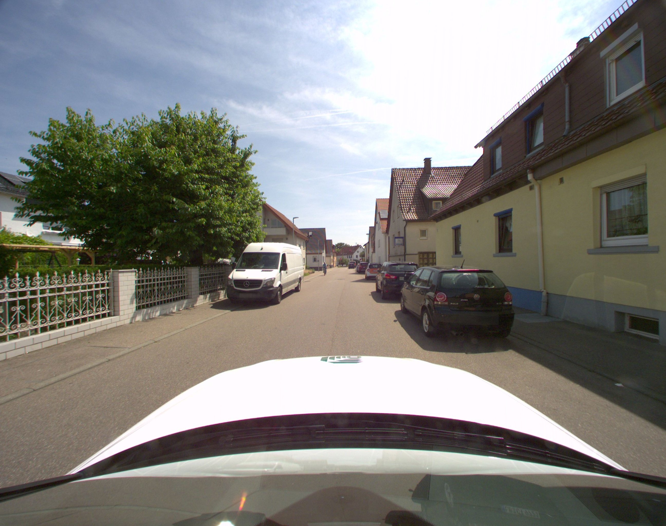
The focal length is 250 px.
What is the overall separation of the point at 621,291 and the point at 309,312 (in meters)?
7.07

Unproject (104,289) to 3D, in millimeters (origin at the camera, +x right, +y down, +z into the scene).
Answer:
(-6161, 716, 6581)

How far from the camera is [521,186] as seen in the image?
717cm

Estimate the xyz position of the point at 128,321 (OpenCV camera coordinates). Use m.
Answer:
(-5.46, 1.56, 6.50)

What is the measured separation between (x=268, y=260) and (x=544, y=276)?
32.9 ft

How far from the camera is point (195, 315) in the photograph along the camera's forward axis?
7830 millimetres

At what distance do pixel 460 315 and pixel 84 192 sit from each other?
10723 mm

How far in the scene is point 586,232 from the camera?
17.4ft

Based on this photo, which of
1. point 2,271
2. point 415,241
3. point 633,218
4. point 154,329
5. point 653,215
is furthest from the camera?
point 415,241

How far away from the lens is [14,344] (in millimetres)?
4262

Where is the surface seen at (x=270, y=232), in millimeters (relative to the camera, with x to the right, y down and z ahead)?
(-8802, -3793, 32879)

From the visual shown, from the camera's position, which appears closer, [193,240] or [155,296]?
[155,296]

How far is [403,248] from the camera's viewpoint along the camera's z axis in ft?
73.9

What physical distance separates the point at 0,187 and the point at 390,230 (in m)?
35.5

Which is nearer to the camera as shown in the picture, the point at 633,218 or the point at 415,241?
the point at 633,218

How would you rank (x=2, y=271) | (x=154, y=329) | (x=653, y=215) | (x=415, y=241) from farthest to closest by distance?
1. (x=415, y=241)
2. (x=2, y=271)
3. (x=154, y=329)
4. (x=653, y=215)

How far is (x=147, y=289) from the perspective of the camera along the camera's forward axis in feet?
24.4

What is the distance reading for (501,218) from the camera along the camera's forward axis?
8.90m

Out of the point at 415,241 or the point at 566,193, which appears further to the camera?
the point at 415,241

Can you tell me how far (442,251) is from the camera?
13483mm

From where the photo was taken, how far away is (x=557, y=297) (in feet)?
19.9

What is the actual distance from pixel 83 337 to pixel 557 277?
1091 cm

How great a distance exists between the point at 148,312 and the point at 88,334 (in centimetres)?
167
